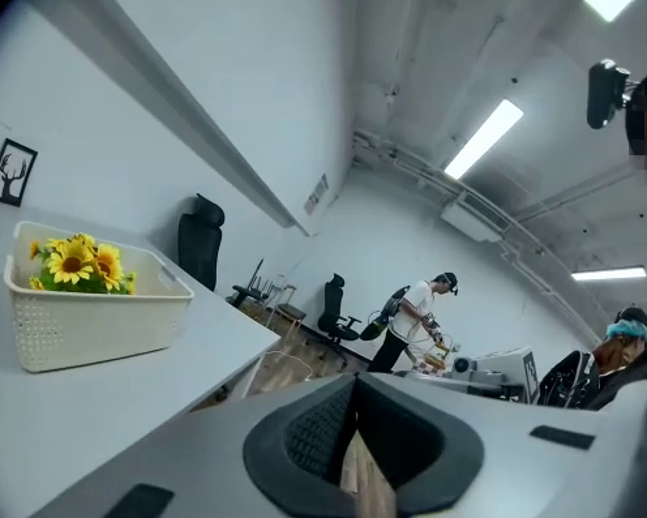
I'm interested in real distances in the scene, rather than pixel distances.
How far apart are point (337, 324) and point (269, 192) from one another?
186.4 cm

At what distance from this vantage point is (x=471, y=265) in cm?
286.7

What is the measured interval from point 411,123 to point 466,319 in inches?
123.68

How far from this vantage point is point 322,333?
294.4cm

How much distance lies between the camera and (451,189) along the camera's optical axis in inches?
98.58

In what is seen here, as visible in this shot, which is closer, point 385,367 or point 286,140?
point 286,140

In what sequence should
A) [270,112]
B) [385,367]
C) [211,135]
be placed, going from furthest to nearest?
1. [385,367]
2. [270,112]
3. [211,135]

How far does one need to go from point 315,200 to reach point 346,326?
6.178 feet

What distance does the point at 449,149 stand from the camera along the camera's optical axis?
202.8cm

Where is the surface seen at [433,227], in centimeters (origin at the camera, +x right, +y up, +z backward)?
(188.0, 58.3, -306.8)

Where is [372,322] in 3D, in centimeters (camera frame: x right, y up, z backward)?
(50.6, -67.3, -194.6)

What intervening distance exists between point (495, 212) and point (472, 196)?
412 millimetres

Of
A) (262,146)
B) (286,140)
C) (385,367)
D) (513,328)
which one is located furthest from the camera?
(513,328)

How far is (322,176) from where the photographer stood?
8.413 feet

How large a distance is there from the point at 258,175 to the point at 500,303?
413.7cm

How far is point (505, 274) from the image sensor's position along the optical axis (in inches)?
107.38

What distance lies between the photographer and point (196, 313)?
0.583 m

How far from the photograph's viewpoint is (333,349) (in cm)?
267.7

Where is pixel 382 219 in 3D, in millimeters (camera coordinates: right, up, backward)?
(987, 679, -3215)

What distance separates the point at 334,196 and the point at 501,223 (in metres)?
2.712

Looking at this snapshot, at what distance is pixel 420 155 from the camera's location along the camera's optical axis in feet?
8.031

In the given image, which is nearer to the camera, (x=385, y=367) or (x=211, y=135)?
(x=211, y=135)
